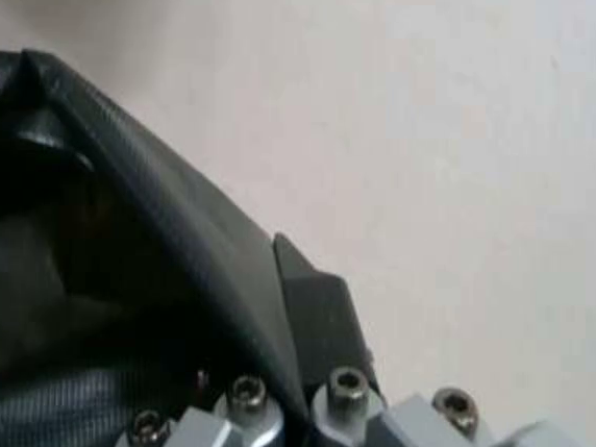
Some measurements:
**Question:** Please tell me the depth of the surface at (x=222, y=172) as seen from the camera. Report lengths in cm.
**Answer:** 40.7 cm.

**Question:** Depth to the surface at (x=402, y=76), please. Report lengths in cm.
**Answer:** 38.1 cm.

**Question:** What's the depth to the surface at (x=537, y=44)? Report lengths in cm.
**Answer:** 37.7 cm.

